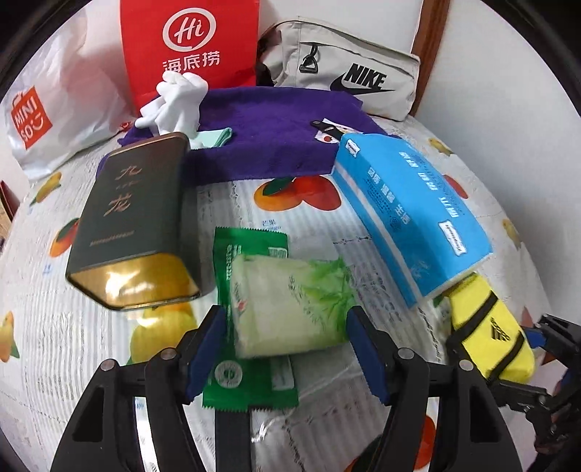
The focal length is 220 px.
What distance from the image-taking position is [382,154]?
0.535 ft

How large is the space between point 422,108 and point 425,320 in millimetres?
689

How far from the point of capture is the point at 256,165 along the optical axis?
0.647 ft

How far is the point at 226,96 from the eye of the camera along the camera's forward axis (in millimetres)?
285

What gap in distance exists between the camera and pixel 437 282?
11.8 cm

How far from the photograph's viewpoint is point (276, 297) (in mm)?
106

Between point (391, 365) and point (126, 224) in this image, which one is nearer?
point (391, 365)

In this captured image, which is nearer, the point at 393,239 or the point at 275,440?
the point at 275,440

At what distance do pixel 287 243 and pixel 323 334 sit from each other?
7.8 centimetres

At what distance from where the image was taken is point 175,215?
107mm

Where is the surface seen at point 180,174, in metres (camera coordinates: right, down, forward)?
(-0.068, -0.050, 0.125)

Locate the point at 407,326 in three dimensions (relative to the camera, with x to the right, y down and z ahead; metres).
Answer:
(0.091, 0.056, 0.143)

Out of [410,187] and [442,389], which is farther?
[410,187]

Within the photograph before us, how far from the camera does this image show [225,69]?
0.269 m

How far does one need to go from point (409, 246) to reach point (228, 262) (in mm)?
125

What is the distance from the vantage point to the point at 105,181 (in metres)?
0.111

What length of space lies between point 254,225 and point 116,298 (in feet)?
0.397
